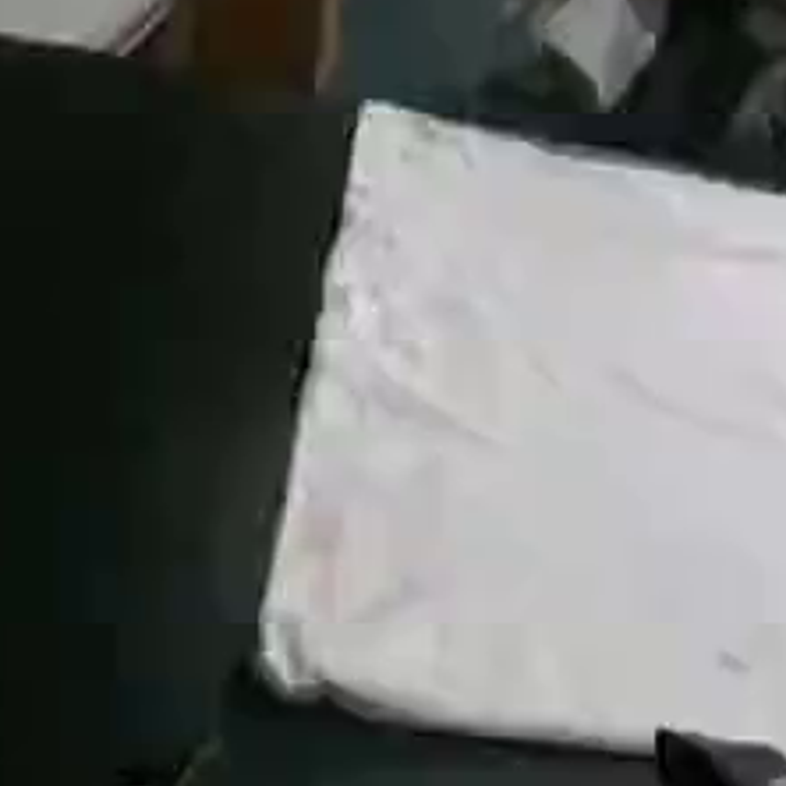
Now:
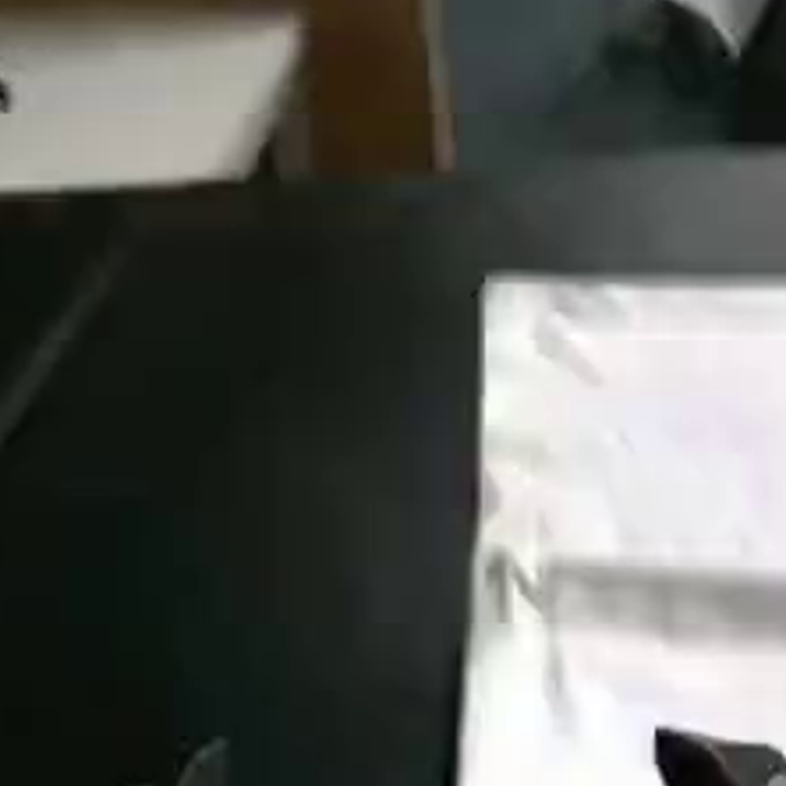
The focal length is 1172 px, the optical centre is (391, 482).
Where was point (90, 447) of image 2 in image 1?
out of view
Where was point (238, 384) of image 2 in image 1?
[68, 228]
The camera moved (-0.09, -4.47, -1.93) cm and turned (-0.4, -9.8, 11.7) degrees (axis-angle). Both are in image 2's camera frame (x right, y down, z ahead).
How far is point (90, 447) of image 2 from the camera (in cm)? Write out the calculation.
In image 1: out of view, so can't triangulate
Depth by eye ~ 48.7 cm
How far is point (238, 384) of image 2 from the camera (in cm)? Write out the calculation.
In image 1: (68, 228)
Lens distortion: small
Without the rotation = (68, 228) rotated by (0.4, 9.8, -11.7) degrees = (231, 277)
Parallax in y = 277 - 384 = -107 px
Pixels from centre = 277 - 482 = -205 px
Depth = (focal length * move down - pixels from centre * move ahead) / parallax = (1172 * (-4.47) - (-205) * (-1.93)) / (-107) = (-5238.84 - 395.65) / (-107) = -5634.49 / (-107) = 52.7 cm
